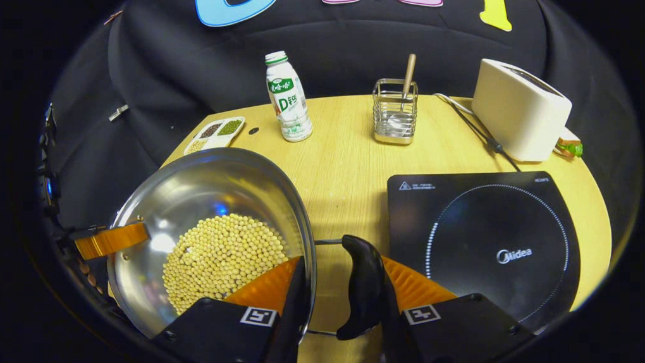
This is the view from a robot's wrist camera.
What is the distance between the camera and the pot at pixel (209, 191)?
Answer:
0.228 m
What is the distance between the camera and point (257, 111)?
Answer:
0.560 m
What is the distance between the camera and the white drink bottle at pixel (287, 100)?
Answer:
0.329 m
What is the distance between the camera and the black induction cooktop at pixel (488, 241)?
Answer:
0.149 m
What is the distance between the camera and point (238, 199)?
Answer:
0.225 m
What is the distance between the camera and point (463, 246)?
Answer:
0.157 m
